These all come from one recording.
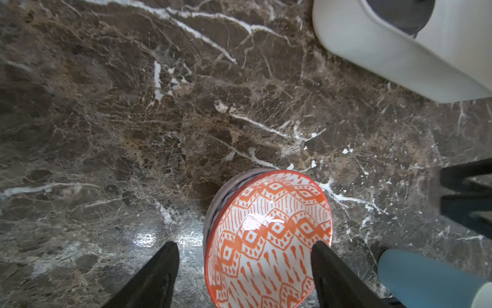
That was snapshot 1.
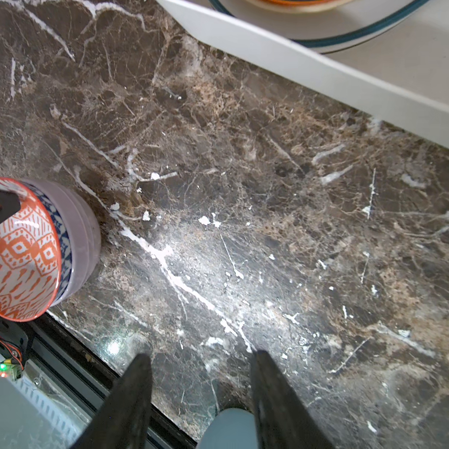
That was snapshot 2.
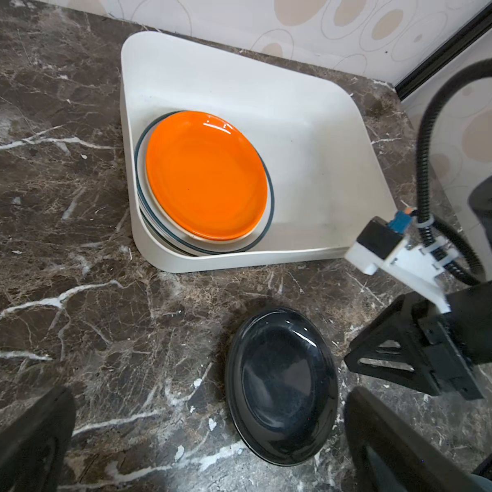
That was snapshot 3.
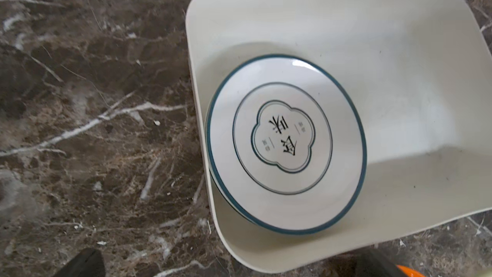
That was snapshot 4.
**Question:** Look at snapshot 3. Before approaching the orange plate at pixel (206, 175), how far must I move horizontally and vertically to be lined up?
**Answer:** About 0.2 centimeters right and 1.3 centimeters up.

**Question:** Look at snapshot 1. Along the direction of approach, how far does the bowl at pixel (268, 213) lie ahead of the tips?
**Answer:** 6.2 centimeters.

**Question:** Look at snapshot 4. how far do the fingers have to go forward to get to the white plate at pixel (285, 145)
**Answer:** The white plate at pixel (285, 145) is 17.4 centimeters ahead.

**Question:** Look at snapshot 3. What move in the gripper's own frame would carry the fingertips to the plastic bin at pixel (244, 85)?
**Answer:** Move the gripper 5.8 centimeters right, 10.3 centimeters up and 40.2 centimeters forward.

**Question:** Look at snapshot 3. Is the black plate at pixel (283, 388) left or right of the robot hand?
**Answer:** From what I can see, right.

